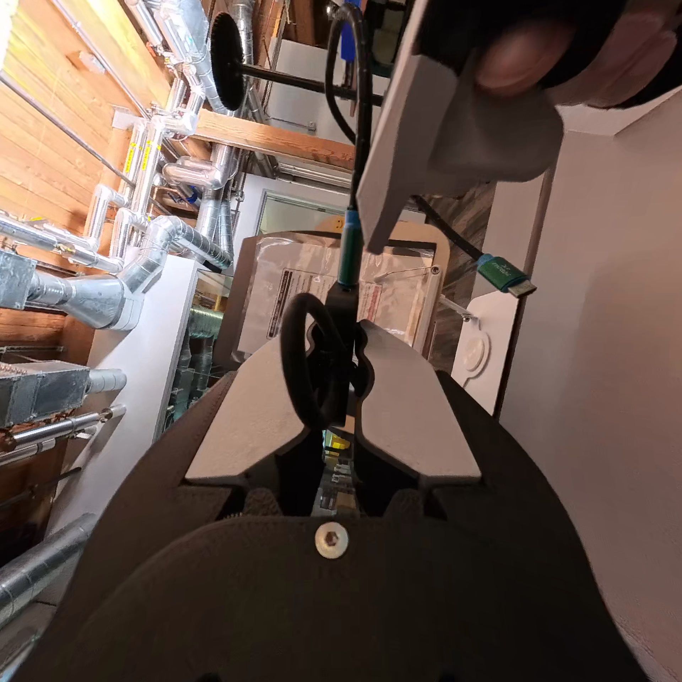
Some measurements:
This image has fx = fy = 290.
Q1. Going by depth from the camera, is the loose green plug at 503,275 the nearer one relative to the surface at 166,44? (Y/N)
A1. Y

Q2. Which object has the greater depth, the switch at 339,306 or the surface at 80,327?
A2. The surface at 80,327

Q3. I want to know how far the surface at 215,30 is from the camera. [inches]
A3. 57.4 inches

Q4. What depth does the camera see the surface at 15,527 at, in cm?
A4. 259.3 centimeters

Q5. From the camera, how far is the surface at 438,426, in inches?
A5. 3.0 inches

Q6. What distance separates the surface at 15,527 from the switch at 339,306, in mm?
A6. 4216 millimeters

